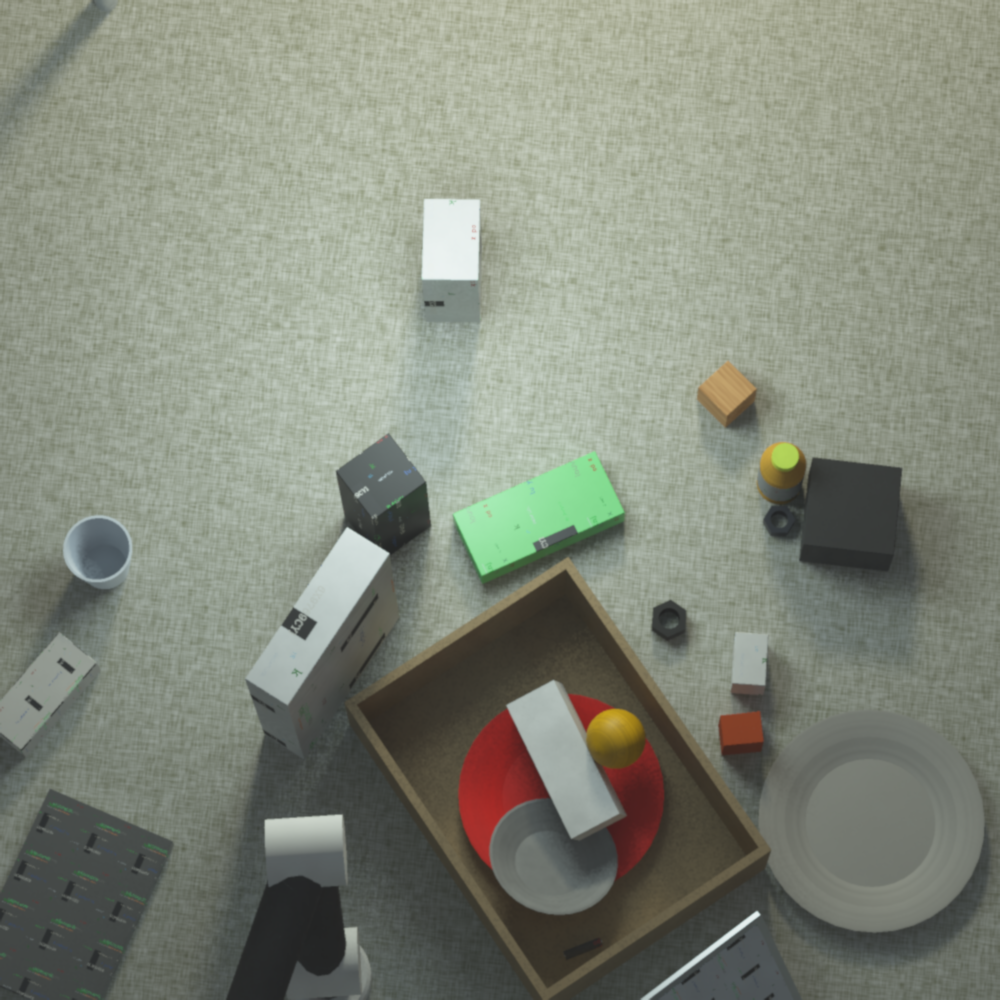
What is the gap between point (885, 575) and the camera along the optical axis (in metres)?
4.286

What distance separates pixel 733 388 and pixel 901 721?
430mm

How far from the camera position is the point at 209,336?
4372mm

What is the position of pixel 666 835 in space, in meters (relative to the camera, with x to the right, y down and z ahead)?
(0.188, 0.379, 4.205)

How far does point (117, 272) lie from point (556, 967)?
3.191ft

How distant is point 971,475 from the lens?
431.6 centimetres

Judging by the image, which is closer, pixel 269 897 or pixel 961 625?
pixel 269 897

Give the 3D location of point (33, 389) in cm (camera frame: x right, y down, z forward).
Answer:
(-54.7, -13.0, 435.7)

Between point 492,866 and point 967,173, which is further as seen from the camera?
point 967,173

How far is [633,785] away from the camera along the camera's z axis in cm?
421.1

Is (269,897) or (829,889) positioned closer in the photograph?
(269,897)

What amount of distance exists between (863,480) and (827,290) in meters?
0.266

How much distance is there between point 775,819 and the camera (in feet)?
13.767

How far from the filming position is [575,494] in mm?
4276

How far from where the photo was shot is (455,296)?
4.281 m

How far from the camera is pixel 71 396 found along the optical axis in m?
4.354

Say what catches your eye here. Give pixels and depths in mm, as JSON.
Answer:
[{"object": "nut", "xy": [672, 609], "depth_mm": 4262}]

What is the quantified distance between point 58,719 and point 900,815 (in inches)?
37.98
